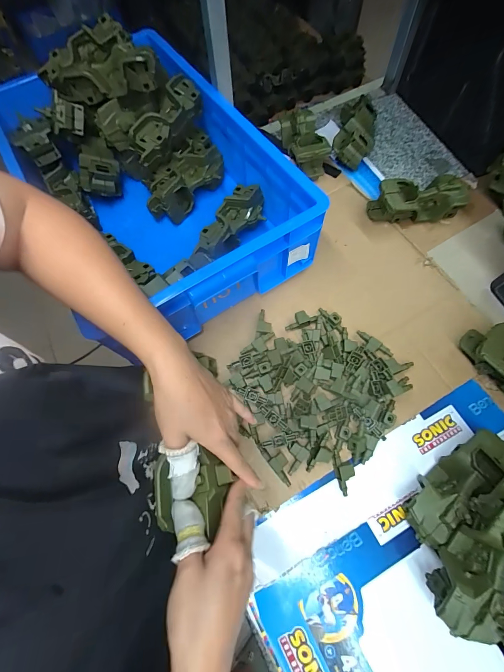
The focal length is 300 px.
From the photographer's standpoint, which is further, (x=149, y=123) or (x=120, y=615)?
(x=149, y=123)

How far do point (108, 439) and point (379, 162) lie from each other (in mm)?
774

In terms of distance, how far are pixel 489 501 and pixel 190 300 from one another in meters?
0.463

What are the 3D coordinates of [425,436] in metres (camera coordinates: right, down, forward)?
(0.275, 0.160, 0.476)

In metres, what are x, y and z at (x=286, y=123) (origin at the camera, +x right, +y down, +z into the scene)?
(0.078, -0.478, 0.672)

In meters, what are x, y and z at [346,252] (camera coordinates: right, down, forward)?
(0.191, -0.168, 0.606)

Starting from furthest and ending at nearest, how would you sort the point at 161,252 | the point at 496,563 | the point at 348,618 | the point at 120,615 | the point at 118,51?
the point at 161,252
the point at 118,51
the point at 348,618
the point at 496,563
the point at 120,615

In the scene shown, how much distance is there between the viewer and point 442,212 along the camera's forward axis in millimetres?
586

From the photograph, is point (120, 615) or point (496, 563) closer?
point (120, 615)

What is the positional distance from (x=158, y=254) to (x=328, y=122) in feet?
1.758

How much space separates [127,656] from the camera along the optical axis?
198 mm

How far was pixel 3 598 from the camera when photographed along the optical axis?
130 millimetres

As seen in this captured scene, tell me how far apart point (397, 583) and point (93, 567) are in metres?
0.427

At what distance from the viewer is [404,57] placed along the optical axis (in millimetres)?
695

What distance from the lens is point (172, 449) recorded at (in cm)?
25.5

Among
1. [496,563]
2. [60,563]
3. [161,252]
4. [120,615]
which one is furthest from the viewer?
[161,252]

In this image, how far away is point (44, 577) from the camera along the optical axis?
14.8 cm

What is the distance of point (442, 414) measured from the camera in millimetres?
486

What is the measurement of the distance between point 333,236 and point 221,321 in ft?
0.959

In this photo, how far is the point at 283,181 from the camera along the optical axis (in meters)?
0.509

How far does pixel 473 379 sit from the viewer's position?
499 millimetres
